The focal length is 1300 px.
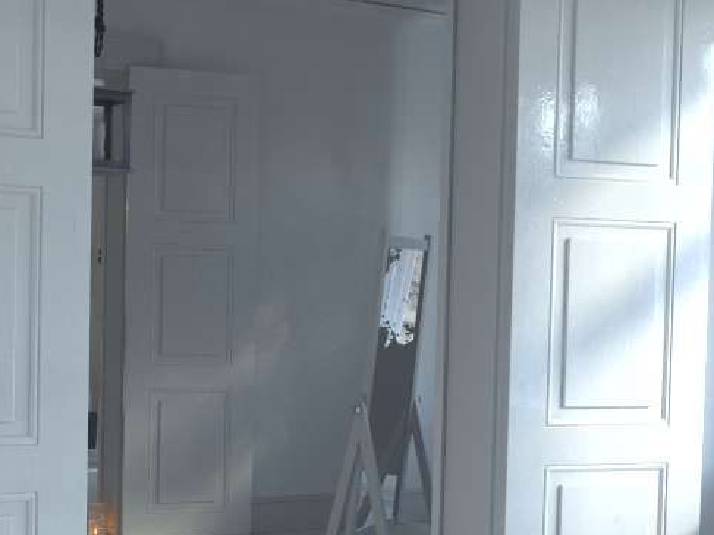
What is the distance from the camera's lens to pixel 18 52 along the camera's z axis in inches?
118

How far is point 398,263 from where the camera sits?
4.77 m

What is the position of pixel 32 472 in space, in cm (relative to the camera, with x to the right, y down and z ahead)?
(-76, 48, 300)

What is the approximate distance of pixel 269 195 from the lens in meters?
6.82

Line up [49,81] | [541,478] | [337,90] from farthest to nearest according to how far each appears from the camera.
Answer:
[337,90] → [541,478] → [49,81]

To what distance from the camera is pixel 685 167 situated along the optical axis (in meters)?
3.97

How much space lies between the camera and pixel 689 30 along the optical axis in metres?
3.98

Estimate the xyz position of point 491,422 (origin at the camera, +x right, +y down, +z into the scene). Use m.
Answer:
(0.39, 0.45, 3.81)

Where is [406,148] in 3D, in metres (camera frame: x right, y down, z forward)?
(0.27, -0.65, 7.27)

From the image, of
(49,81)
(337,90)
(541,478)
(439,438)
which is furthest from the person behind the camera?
(337,90)

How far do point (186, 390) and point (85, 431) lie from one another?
3381 mm

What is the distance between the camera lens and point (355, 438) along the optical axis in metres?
4.60

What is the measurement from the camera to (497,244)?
3822 mm

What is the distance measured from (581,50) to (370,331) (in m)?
1.30

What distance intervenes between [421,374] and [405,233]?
31.2 inches

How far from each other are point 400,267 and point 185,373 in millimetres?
1986

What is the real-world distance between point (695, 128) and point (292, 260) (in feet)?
10.6

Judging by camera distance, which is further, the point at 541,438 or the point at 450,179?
the point at 450,179

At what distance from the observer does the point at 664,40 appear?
395 cm

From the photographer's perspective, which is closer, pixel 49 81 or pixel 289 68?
pixel 49 81

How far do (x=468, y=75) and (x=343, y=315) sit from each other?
10.5 ft

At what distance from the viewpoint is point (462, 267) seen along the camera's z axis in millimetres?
3960

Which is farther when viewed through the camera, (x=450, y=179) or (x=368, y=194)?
(x=368, y=194)
